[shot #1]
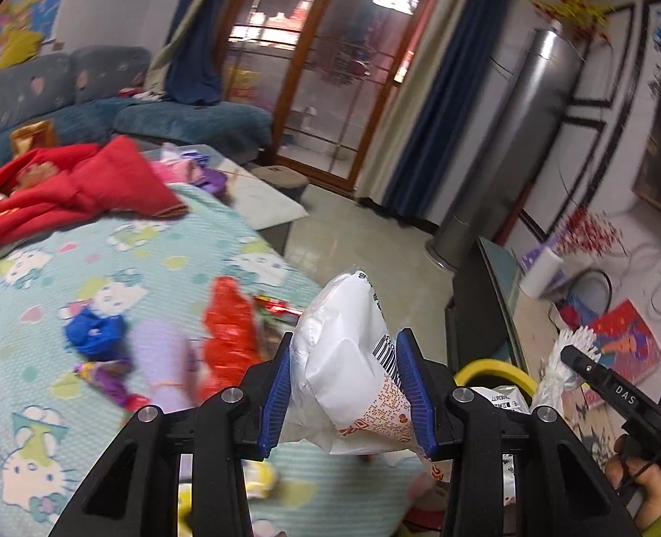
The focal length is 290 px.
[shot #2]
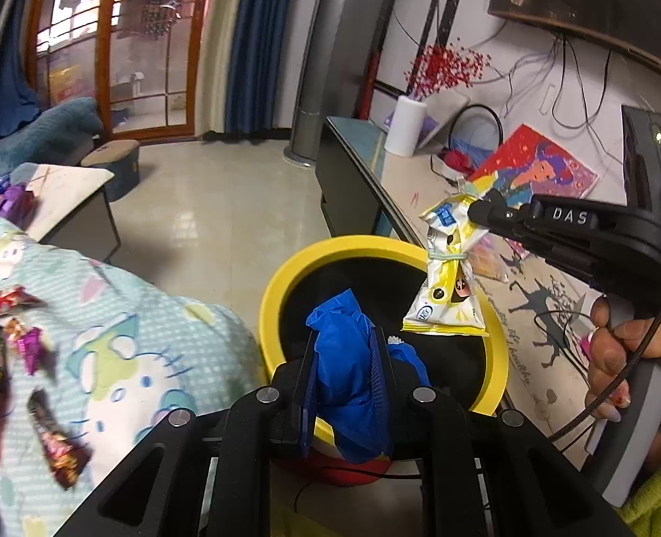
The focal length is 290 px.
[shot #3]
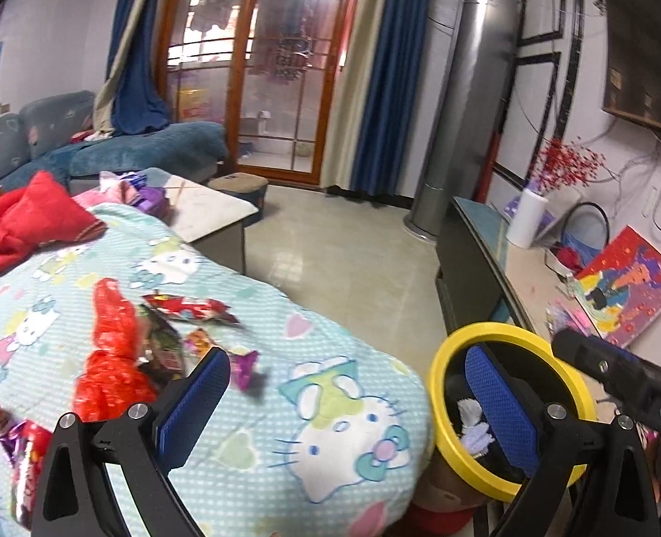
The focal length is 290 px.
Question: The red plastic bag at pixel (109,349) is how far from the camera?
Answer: 0.17 meters

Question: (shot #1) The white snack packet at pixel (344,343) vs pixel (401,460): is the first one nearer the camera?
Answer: yes

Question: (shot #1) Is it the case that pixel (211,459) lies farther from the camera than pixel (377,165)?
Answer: no

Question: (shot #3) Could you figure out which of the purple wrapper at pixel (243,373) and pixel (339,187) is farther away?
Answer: pixel (339,187)

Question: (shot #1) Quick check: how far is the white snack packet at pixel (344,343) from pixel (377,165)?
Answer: 2.04 meters

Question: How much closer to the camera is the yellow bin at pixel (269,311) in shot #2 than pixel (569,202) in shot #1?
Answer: 0.83 meters

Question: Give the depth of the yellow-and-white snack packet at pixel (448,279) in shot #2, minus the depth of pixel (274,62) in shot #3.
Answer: -1.65 meters

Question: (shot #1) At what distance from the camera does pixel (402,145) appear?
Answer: 1.80 meters

